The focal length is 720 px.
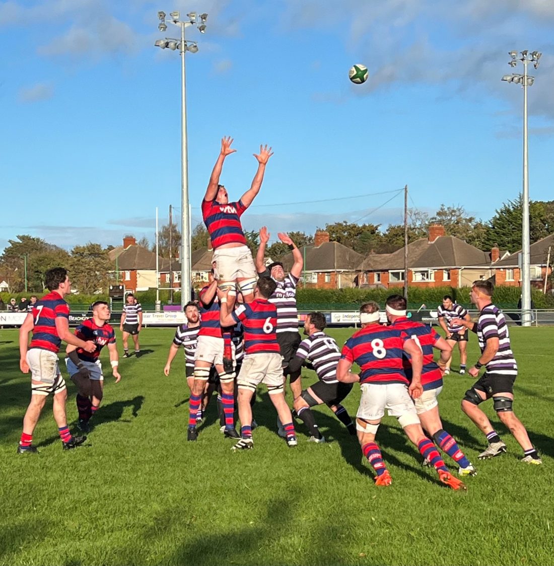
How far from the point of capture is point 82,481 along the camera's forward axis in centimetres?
741

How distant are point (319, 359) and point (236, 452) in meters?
1.74

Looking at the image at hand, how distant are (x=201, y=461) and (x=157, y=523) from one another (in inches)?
92.6

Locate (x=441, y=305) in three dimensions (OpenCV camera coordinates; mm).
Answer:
(4194, 583, 18344)

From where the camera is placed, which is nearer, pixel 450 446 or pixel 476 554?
pixel 476 554

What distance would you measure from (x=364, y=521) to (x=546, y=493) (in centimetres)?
205

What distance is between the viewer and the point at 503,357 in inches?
332

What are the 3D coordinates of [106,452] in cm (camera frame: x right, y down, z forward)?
(-209, 208, 883)

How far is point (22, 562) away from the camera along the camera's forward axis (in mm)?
5082

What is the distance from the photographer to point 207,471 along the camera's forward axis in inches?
308

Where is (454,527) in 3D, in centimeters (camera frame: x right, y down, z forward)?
(143, 197, 581)

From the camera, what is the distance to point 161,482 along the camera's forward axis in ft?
24.1

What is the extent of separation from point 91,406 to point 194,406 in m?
1.77

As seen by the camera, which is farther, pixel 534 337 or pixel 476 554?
pixel 534 337

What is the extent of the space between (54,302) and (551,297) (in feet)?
174

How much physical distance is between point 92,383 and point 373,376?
481 centimetres

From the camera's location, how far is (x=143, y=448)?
9.06 meters

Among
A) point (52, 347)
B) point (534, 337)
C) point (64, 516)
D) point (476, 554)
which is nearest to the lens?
point (476, 554)

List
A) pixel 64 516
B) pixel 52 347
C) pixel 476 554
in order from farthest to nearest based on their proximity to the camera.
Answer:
pixel 52 347
pixel 64 516
pixel 476 554

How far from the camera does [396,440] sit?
9.44m

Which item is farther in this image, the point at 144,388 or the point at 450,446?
the point at 144,388

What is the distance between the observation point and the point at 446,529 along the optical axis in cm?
577

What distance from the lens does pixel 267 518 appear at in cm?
612
